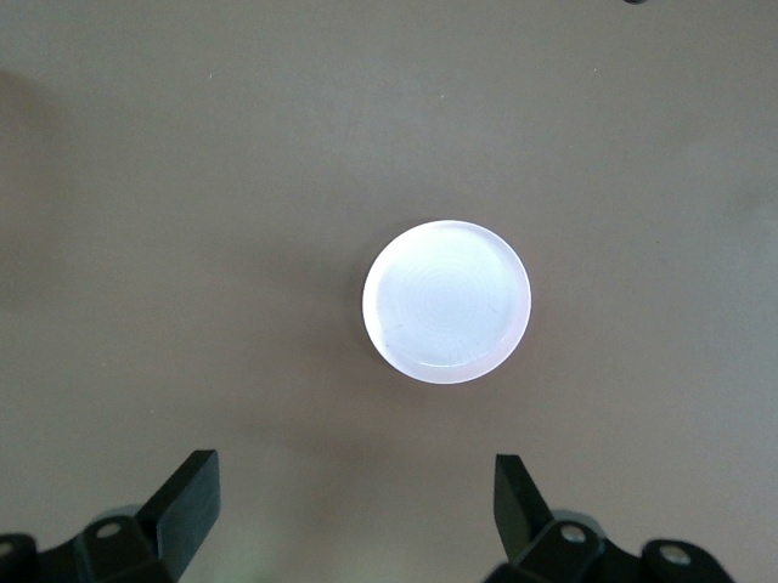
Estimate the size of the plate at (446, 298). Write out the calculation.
Actual span ≈ 18.5 cm
Edge pixels: (387, 360), (505, 243)
Apparent span = √((505 − 387)² + (360 − 243)²) = 166 px
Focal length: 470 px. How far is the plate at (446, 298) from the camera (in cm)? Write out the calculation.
Depth = focal length × actual span ÷ apparent span = 470 × 18.5 ÷ 166 = 52.4 cm
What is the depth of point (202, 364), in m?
0.551
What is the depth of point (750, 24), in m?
0.478
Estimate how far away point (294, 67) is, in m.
0.485
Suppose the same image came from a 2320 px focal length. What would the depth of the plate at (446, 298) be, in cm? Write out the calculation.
Depth = focal length × actual span ÷ apparent span = 2320 × 18.5 ÷ 166 = 258.6 cm
